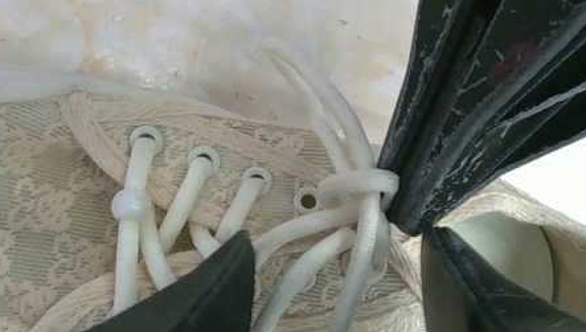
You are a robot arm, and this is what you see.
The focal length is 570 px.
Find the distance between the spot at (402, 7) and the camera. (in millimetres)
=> Roughly 260 millimetres from the viewpoint.
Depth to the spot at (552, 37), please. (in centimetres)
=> Close to 9.3 centimetres.
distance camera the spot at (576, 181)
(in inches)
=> The depth is 11.1 inches.
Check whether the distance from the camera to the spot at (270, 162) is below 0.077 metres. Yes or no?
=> no
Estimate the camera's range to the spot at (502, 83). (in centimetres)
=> Approximately 10.4 centimetres.
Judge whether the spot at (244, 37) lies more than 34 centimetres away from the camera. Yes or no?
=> no
